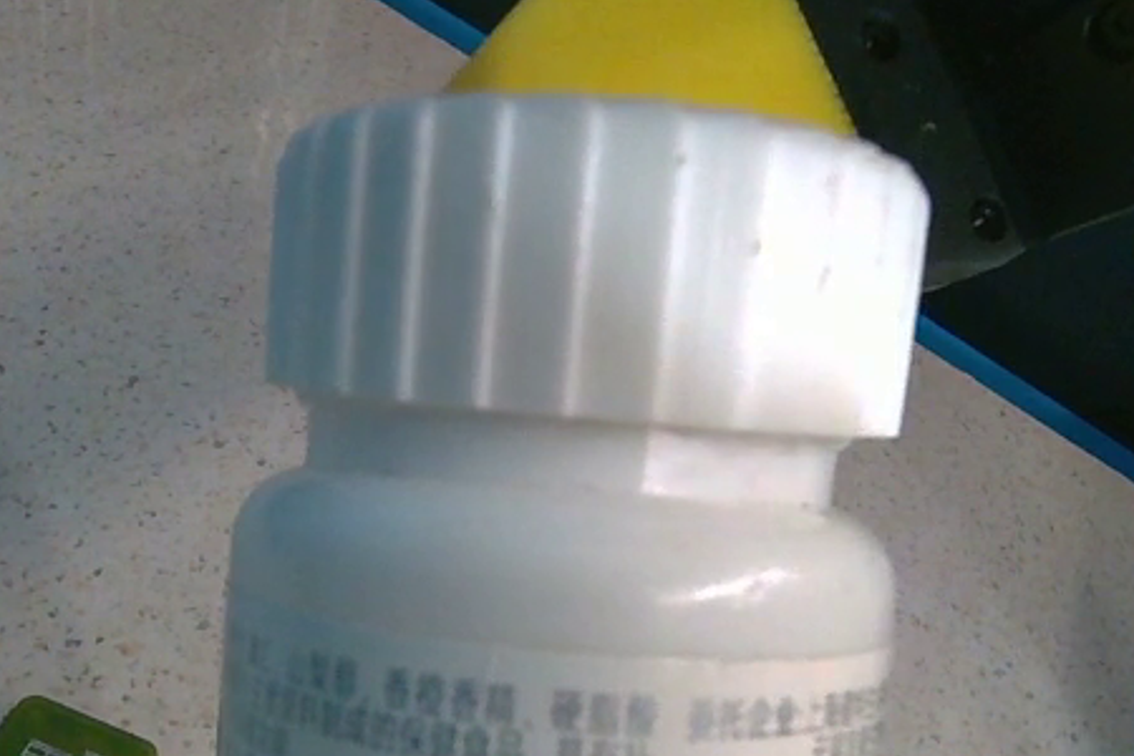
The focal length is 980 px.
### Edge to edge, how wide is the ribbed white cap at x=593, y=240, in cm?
Around 1.8 cm across.

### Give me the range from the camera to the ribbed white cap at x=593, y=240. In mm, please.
That's 52 mm.

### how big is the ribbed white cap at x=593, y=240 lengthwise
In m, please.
Best guess, 0.041 m.

